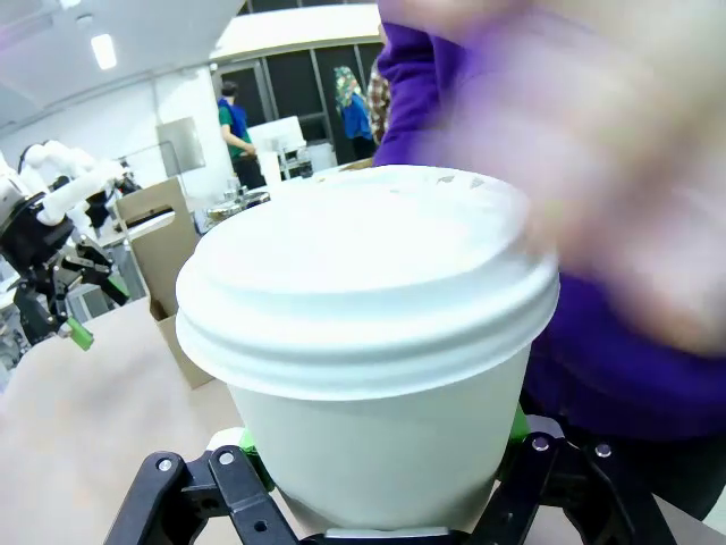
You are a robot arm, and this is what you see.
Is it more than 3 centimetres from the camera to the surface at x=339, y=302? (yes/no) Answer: yes
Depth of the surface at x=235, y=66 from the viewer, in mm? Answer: Close to 5472 millimetres.
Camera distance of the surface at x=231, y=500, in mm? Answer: Roughly 81 millimetres.
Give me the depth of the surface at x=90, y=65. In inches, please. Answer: That's 139.0 inches.
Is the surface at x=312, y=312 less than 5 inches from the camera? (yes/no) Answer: yes
